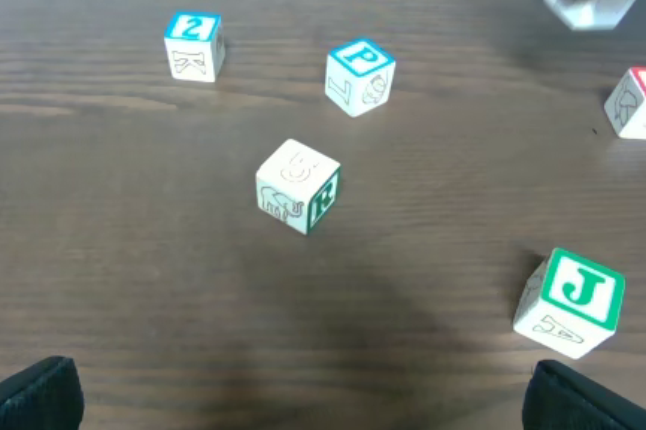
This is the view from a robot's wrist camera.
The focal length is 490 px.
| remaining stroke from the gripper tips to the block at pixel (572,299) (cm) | 8.8 |
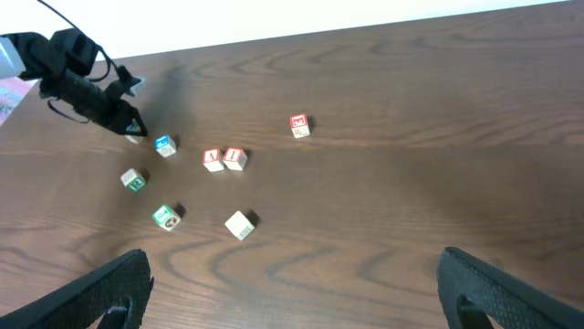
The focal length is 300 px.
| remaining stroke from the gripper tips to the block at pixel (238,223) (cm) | 31.9 |
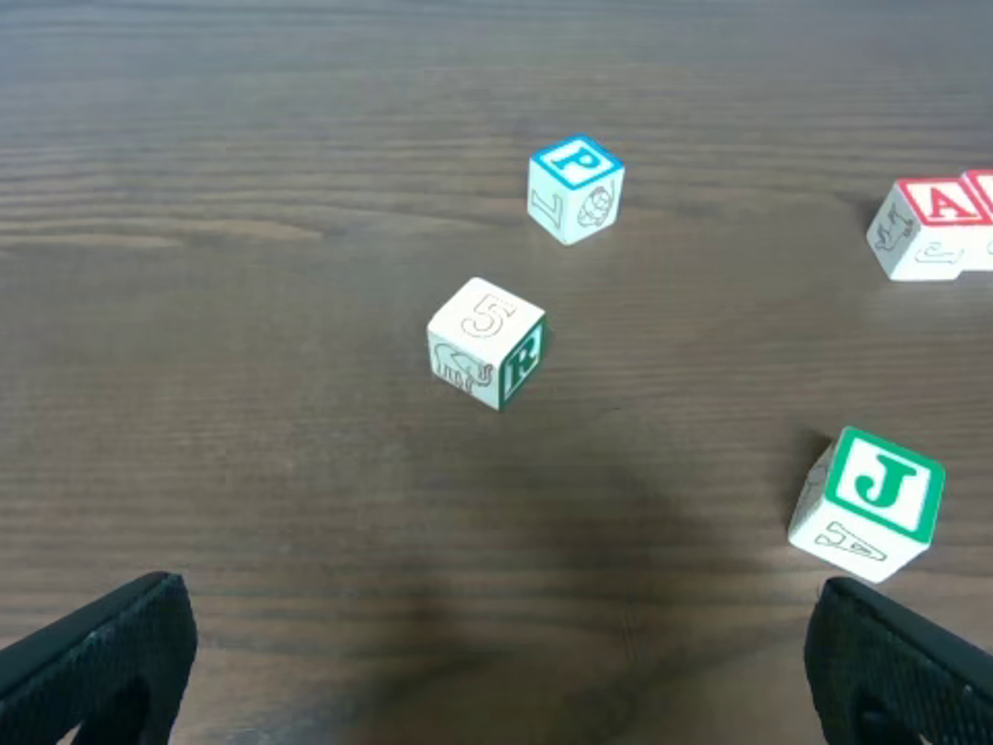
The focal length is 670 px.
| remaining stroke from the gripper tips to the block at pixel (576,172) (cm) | 21.6 |
